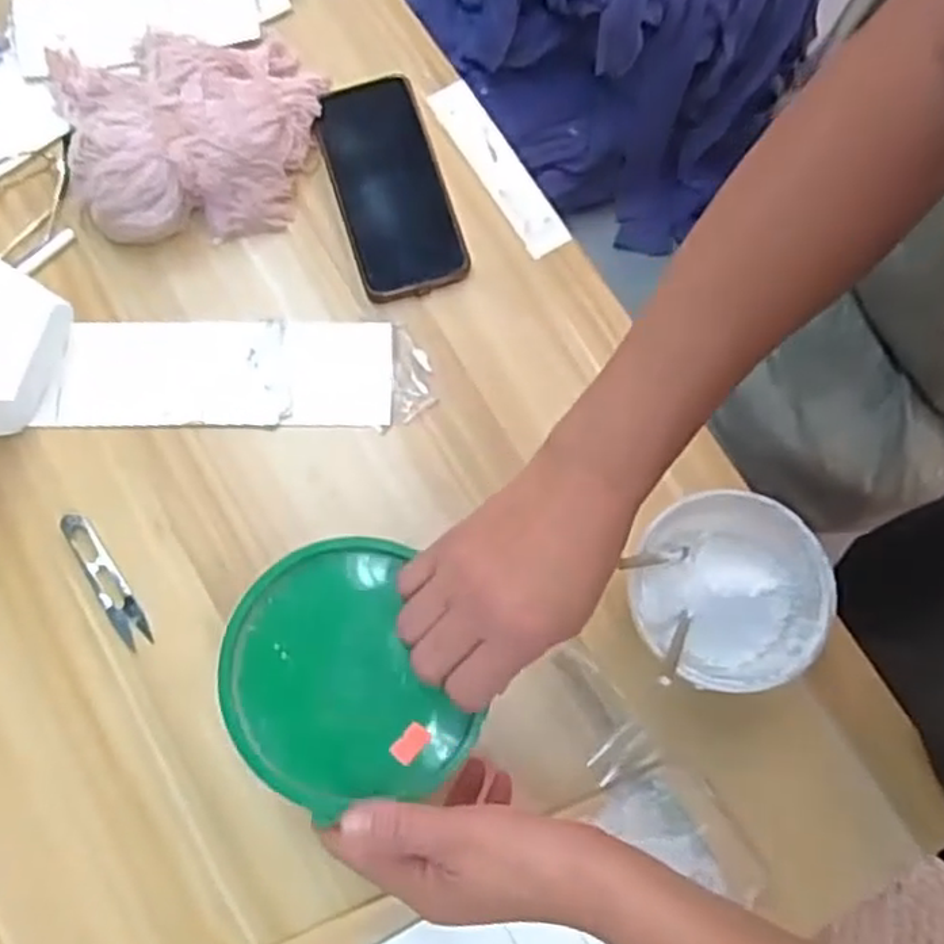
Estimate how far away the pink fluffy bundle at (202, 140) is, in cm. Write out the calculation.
Edge pixels: (49, 84), (324, 84)
True span ≈ 19.5 cm
Apparent span = 324 − 49 = 275 px
Focal length ≈ 860 px
Depth = focal length × true span / apparent span = 860 × 19.5 / 275 = 61.0 cm
